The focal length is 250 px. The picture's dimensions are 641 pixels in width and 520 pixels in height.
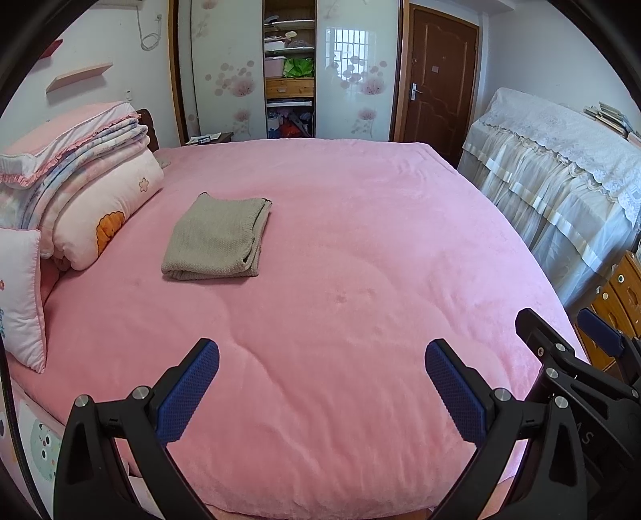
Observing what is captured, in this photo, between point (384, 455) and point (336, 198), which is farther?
point (336, 198)

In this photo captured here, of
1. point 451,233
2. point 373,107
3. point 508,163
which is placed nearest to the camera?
point 451,233

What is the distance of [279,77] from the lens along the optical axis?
165.0 centimetres

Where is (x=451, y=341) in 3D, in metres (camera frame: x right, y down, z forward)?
(0.264, 0.140, 0.427)

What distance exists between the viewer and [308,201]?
2.704 feet

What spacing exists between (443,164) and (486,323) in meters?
1.059

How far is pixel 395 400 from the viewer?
1.160ft

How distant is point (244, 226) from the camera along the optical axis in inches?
24.13

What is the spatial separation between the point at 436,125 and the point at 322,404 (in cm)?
300.2

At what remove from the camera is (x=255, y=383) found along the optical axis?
380 millimetres

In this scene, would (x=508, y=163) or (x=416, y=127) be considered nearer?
(x=508, y=163)

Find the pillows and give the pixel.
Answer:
[99,215]

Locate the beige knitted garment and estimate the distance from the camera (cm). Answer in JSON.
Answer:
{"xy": [218, 237], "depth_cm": 58.1}

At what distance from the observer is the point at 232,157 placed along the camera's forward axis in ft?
4.184

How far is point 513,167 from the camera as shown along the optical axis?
3.360 feet

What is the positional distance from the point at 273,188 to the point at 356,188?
1.060 feet

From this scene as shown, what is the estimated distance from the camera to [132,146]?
70.2 cm

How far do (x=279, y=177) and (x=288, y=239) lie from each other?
0.475m

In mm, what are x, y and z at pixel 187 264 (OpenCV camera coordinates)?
(-319, -17, 533)

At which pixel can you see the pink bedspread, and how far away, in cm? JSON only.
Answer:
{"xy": [360, 259], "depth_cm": 60.3}
